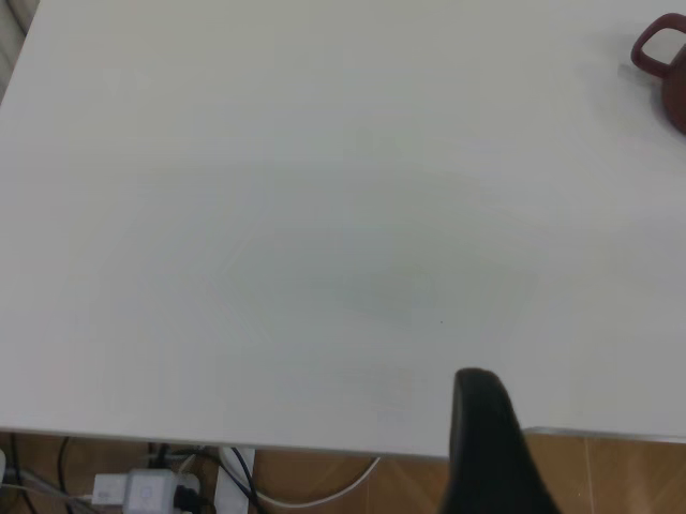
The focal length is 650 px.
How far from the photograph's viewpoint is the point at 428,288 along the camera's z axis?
0.50 metres

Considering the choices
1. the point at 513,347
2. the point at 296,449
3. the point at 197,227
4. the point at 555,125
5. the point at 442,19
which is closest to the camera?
the point at 296,449

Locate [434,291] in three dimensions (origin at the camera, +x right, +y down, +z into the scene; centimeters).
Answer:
(6.4, 2.1, 49.9)

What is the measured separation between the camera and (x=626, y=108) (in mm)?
572

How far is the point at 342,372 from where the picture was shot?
1.549ft

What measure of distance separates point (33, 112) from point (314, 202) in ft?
0.84

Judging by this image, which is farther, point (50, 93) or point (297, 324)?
point (50, 93)

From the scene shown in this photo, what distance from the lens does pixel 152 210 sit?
528 millimetres

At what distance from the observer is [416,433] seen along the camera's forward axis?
455mm

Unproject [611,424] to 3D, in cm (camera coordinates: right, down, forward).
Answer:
(18.1, 11.1, 45.8)

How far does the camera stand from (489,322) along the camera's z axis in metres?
0.49

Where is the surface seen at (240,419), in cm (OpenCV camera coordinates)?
(-7.6, 10.8, 45.8)

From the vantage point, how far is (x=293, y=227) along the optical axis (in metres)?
0.52

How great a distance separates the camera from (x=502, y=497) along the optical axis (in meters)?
0.08

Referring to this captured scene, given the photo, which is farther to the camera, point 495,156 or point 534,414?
point 495,156

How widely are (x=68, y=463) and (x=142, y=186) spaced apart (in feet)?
3.00

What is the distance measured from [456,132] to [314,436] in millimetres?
280

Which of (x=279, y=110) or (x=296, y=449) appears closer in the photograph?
(x=296, y=449)

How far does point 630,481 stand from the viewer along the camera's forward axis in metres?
1.25

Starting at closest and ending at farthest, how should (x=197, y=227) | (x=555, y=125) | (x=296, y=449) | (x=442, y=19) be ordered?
(x=296, y=449) < (x=197, y=227) < (x=555, y=125) < (x=442, y=19)

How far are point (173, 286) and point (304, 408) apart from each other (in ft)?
0.46

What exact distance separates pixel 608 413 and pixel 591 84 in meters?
0.29

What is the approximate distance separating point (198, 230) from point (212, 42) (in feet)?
0.64
